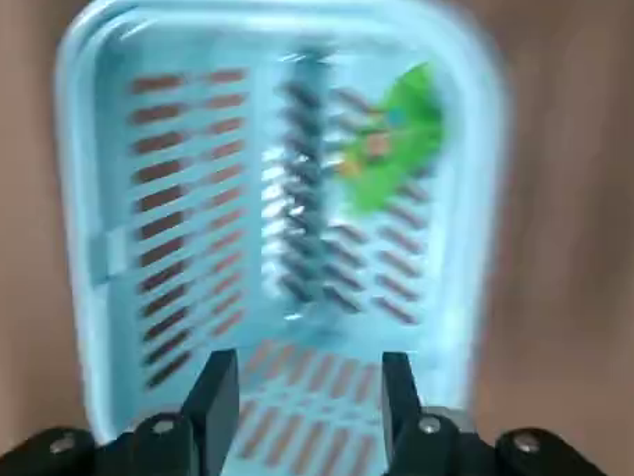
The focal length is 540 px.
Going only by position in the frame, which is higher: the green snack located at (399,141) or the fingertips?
The green snack located at (399,141) is higher in the frame.
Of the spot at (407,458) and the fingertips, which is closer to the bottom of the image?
The spot at (407,458) is closer to the bottom edge than the fingertips.
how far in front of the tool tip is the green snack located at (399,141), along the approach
9.6in or so.
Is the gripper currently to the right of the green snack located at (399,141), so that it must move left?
No.
